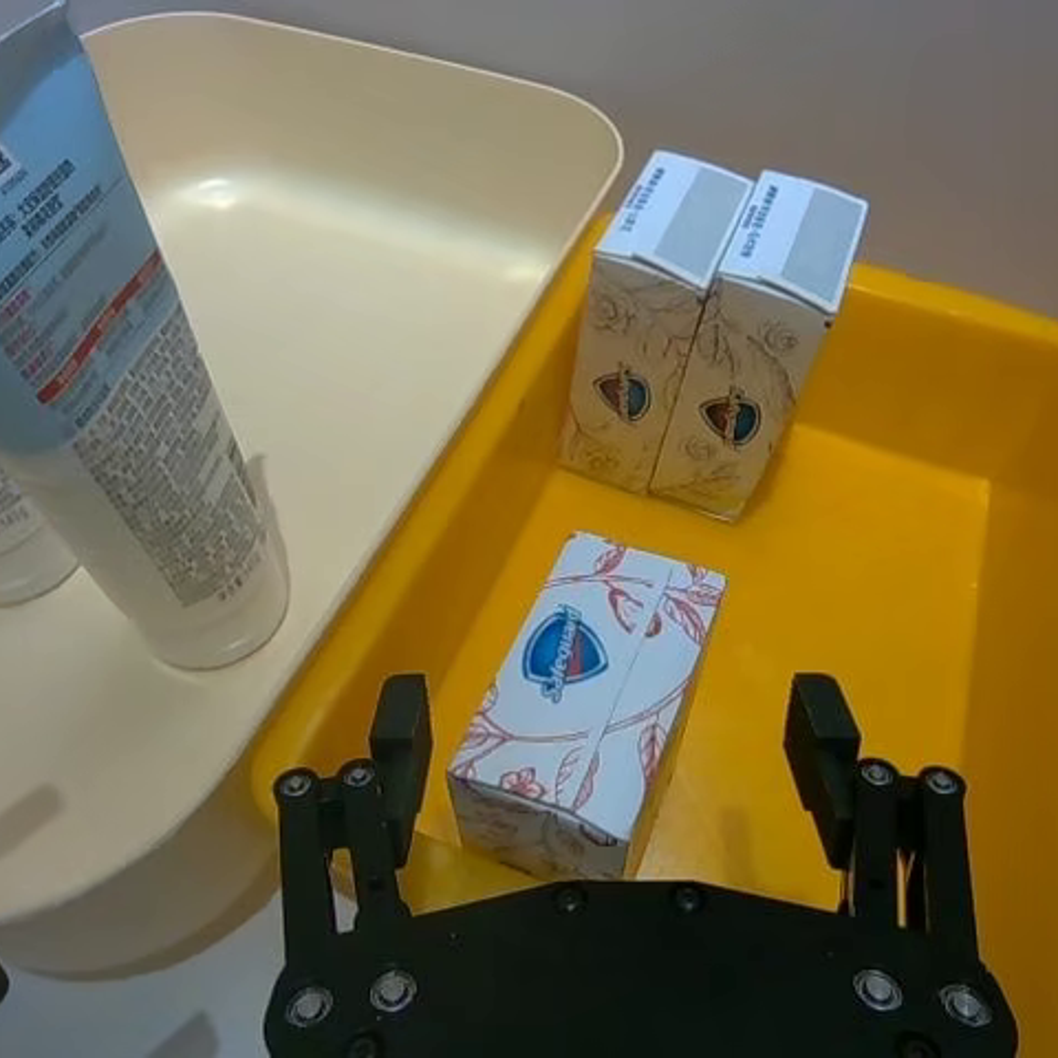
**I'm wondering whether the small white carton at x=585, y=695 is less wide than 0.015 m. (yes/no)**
no

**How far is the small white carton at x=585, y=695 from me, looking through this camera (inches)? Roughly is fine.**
Depth: 6 in.

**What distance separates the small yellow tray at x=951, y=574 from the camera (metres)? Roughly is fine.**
Approximately 0.31 m.

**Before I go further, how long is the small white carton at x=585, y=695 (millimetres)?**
It's 69 mm long.

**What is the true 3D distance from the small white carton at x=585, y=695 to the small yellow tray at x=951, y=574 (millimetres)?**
200 mm

